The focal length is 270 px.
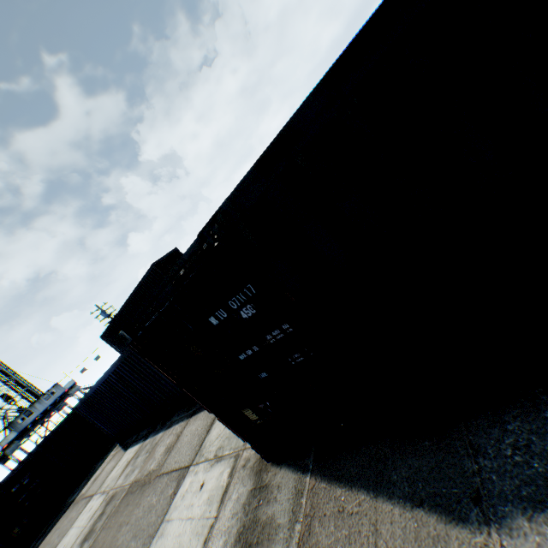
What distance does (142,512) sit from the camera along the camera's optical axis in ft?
20.9

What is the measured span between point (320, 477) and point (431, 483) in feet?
4.61

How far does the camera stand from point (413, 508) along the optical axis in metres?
2.40

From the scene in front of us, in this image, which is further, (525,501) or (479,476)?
(479,476)

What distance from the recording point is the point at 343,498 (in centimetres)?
295

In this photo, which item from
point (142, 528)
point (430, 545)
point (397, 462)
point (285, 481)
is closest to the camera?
point (430, 545)

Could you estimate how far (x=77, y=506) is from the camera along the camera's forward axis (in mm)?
11367

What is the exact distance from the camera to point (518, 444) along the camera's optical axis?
2182 millimetres

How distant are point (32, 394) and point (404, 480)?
5859 cm

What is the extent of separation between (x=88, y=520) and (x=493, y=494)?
1213 cm

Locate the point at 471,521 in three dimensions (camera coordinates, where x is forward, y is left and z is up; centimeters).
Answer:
(206, -149, -186)

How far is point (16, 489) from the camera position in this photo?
531 inches

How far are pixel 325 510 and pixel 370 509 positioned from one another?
1.91 ft

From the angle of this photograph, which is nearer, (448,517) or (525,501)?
(525,501)

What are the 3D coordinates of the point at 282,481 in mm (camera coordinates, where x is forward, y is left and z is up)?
(3797, -113, -2877)

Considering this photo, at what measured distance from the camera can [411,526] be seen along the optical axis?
7.61 feet

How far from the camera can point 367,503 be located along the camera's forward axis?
8.94ft

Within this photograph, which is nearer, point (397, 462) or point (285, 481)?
point (397, 462)

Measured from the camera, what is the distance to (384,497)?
2646 millimetres

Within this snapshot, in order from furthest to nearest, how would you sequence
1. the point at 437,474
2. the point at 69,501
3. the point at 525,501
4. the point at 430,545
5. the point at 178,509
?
the point at 69,501 → the point at 178,509 → the point at 437,474 → the point at 430,545 → the point at 525,501

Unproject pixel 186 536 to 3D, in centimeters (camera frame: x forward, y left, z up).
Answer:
(450, 144, -431)

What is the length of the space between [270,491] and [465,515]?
259cm

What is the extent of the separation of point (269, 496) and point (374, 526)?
176cm
